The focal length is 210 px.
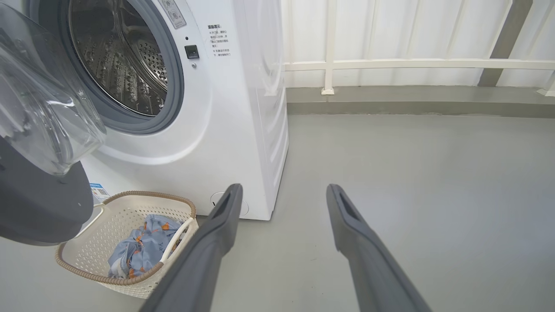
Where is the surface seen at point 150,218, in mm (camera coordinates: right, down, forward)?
(-346, 172, 580)

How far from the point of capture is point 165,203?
55.5cm

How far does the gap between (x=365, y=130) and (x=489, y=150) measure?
453 mm

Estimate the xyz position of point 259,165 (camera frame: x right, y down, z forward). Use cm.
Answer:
(-3.7, 2.3, 46.4)

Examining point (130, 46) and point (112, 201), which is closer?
point (112, 201)

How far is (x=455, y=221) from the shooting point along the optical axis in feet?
1.79

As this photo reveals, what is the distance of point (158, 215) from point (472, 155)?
3.481 ft

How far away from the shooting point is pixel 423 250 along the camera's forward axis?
1.617 feet

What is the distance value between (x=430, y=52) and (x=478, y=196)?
0.77 metres

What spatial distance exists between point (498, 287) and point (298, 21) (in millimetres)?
1193

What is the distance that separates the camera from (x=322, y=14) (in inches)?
40.23

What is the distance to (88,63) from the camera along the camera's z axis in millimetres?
495

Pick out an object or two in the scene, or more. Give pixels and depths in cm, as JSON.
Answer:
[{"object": "small cream-white perforated plastic basket", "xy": [109, 234], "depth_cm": 53.9}]

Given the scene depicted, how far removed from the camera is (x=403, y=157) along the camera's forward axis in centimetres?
79.4

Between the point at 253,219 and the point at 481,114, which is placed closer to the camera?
the point at 253,219

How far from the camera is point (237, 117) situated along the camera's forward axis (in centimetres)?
40.2

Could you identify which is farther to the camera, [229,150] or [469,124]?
[469,124]

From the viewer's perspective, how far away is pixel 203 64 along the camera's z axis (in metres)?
0.37
